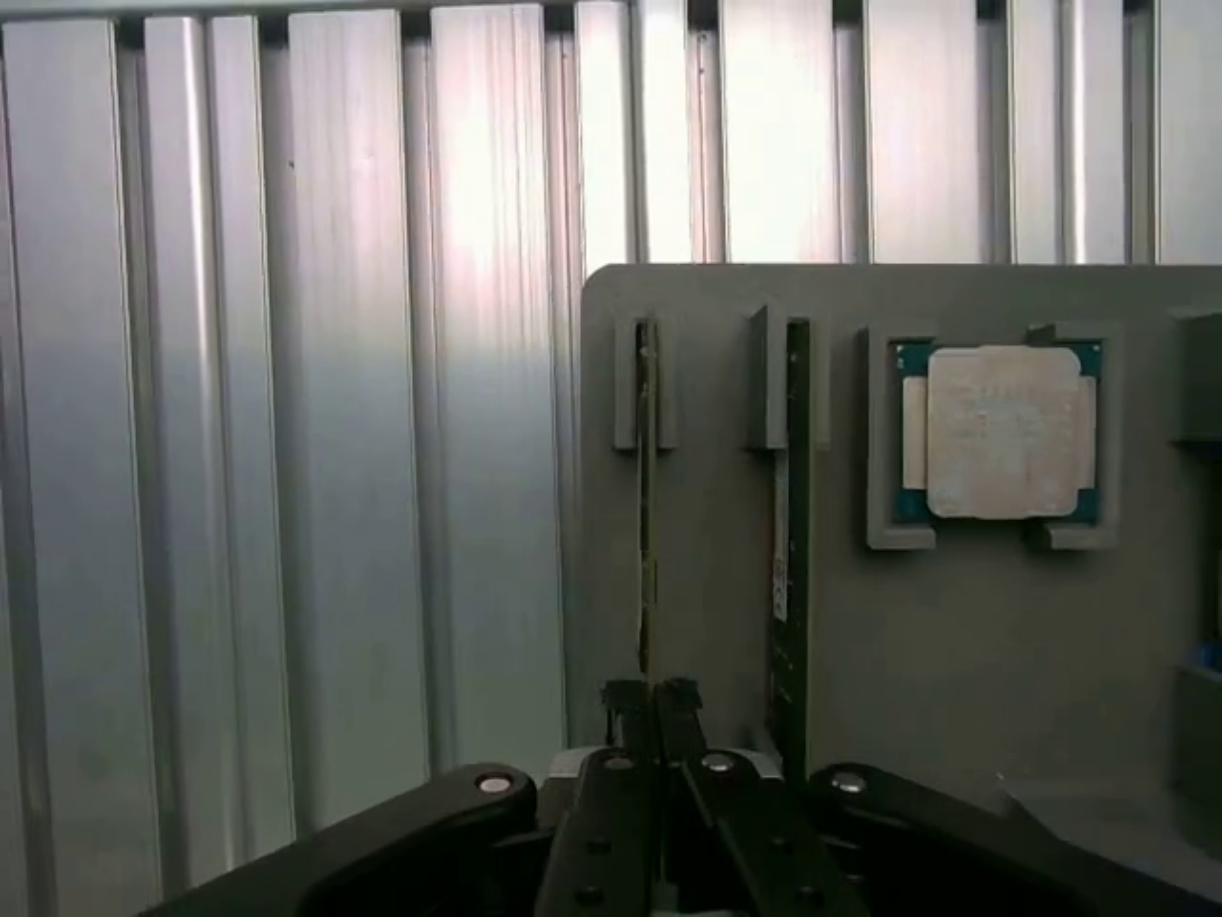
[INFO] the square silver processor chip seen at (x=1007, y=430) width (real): 3.9 cm.
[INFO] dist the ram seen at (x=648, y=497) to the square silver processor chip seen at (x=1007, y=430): 9.1 cm.
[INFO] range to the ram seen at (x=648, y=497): 19.4 cm.
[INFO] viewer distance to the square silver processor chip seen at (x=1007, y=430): 18.6 cm.
